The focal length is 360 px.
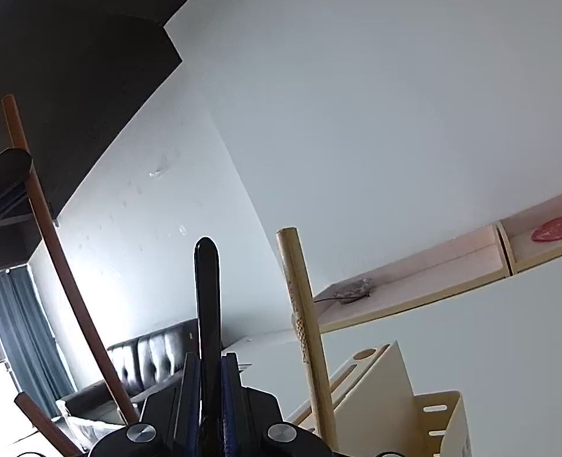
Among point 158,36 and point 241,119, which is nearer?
point 241,119

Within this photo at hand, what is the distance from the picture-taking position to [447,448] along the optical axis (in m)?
0.176

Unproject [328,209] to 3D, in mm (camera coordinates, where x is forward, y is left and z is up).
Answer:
(1636, -216, 89)

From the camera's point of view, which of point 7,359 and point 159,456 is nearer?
point 159,456

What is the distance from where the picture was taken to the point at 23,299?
4.054 meters

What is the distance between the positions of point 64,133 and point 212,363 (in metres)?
3.637

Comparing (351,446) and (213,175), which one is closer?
(351,446)

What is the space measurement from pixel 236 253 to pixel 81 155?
2.085m

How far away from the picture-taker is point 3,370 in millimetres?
3540

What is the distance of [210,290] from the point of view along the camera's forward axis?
0.110 metres

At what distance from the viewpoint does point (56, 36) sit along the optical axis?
1873mm

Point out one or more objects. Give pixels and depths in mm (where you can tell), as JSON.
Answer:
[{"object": "black sofa", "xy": [150, 351], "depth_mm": 2592}, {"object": "light wooden handle", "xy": [304, 338]}, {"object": "black utensil", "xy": [208, 303], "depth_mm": 110}]

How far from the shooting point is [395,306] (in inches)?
42.61

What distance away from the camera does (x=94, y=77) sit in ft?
8.183

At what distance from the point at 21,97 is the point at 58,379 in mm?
3794

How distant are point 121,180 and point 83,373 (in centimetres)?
275.1

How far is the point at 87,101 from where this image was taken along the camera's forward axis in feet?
8.872

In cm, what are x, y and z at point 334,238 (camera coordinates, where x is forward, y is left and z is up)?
(164.5, -24.4, -4.3)
